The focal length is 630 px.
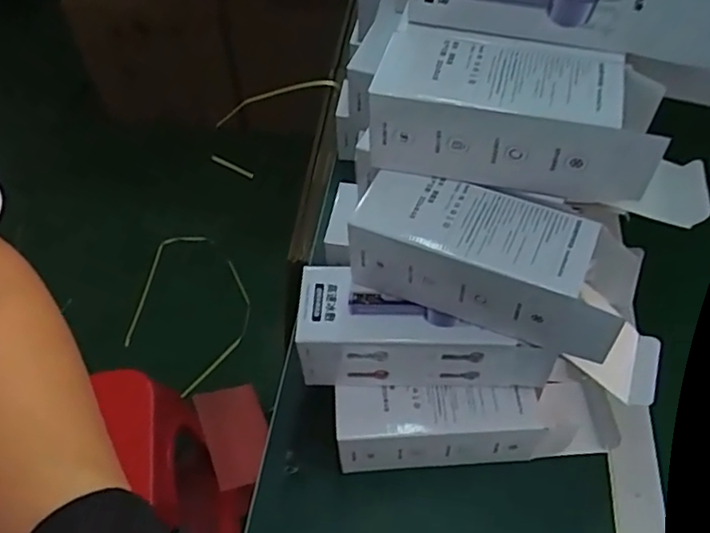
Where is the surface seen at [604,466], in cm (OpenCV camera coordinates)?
(21.1, 16.9, 53.3)

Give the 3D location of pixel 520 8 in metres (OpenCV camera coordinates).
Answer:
(0.113, -0.176, 0.429)

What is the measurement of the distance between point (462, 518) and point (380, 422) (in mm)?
136

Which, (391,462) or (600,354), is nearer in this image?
(600,354)

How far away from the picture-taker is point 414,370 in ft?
1.609

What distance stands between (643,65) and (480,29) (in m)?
0.114

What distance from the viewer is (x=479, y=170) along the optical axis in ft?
1.457

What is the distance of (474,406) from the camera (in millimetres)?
506

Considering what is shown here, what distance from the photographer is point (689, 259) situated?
0.658 m

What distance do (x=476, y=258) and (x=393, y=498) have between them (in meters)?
0.258

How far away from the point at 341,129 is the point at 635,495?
48.9 centimetres

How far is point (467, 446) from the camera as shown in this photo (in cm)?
50.7

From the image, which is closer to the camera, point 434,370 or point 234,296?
point 434,370

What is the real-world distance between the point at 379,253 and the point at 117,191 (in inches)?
81.14

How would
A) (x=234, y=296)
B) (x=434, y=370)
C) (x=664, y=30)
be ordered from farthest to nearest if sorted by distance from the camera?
(x=234, y=296) > (x=434, y=370) > (x=664, y=30)

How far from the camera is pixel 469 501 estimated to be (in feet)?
1.797

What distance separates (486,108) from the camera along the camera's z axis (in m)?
0.400

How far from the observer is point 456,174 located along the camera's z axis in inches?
17.81

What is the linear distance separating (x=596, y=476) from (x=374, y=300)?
24.7 centimetres

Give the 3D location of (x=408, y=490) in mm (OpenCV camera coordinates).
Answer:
(47, 196, 551)

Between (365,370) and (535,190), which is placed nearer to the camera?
(535,190)

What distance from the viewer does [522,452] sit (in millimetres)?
522

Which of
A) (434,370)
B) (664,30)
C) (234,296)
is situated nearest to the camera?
(664,30)
